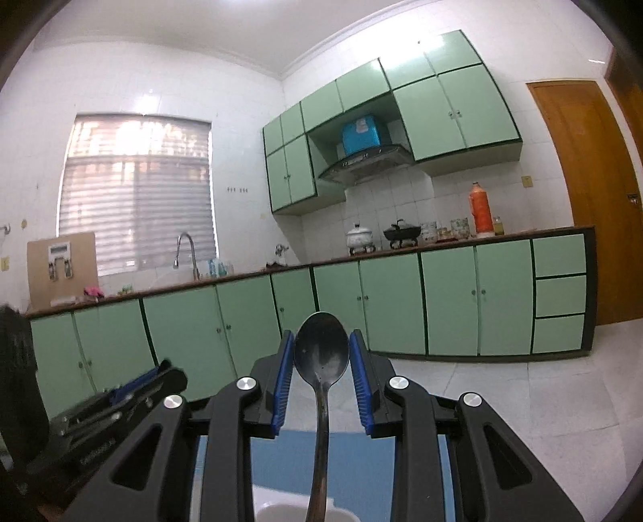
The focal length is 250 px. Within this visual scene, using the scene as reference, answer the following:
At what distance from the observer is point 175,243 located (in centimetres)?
170.6

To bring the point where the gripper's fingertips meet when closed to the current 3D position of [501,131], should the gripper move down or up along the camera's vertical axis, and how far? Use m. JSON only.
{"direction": "up", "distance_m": 0.908}

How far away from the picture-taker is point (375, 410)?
0.069 metres

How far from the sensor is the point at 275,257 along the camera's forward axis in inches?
96.59

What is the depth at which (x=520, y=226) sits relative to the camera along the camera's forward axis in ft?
4.522

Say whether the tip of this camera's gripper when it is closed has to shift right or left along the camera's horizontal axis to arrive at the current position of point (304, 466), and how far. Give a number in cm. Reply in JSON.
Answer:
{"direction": "left", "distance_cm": 2.4}

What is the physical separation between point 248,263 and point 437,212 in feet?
5.614

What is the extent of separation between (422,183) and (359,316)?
1222mm

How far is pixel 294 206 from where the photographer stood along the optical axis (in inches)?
92.95

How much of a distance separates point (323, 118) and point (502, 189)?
5.283 feet

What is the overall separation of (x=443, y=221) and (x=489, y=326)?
95.2cm

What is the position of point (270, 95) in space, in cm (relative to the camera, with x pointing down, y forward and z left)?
(-231.3, 253.5, 66.1)

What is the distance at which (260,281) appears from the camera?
1674 mm

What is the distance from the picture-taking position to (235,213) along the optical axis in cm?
215.3

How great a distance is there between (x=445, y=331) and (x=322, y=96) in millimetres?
2174

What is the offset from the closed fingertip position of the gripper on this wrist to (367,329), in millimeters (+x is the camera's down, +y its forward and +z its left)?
(380, 1673, -342)

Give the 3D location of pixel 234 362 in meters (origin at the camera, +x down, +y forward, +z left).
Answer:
(0.568, 1.439, 0.557)

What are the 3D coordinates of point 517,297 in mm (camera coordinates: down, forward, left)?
(132, 1067, -1111)

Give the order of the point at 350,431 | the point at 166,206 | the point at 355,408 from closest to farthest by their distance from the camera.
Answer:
1. the point at 350,431
2. the point at 355,408
3. the point at 166,206

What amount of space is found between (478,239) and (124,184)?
2470 mm

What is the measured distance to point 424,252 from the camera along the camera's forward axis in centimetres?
143.1

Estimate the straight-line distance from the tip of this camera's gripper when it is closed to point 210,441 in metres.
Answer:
0.086

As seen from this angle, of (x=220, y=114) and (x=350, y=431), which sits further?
(x=220, y=114)

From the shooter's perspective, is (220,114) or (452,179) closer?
(452,179)

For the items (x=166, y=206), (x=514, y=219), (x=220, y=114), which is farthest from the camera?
(x=220, y=114)

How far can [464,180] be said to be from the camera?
5.302ft

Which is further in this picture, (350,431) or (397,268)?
(397,268)
